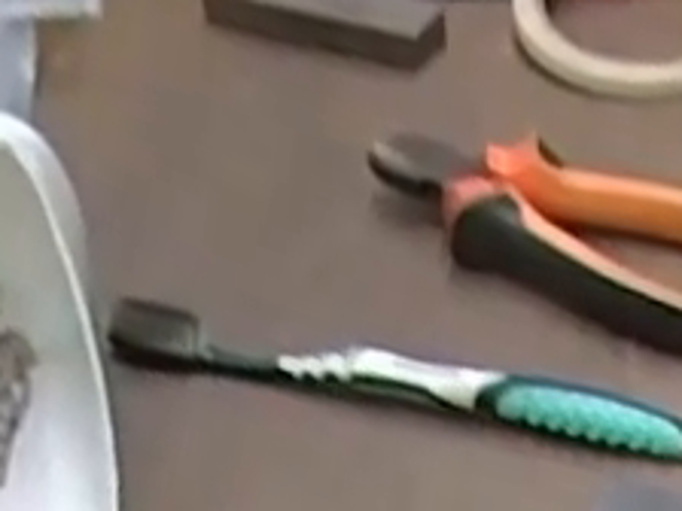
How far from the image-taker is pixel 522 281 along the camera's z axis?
57.9cm

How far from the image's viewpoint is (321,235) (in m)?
0.636

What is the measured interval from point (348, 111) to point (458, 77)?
0.156 feet

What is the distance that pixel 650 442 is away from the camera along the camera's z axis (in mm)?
518

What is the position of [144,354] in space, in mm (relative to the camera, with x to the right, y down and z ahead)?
(-59, 30, 571)

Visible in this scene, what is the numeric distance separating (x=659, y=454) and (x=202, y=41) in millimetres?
282

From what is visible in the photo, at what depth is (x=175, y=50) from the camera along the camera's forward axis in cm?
71.1

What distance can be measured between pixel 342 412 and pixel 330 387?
0.036ft

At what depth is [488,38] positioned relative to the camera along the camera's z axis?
71.0cm

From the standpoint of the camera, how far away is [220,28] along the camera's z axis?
71.8 centimetres

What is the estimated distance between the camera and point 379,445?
0.536 meters

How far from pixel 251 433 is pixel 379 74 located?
0.199 meters

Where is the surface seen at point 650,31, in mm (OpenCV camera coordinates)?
(124, -91, 723)

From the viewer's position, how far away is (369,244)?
620mm

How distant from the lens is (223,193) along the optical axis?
2.219 feet

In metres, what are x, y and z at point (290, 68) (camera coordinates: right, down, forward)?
(-0.019, -0.073, 0.711)

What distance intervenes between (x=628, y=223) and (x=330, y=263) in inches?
4.09
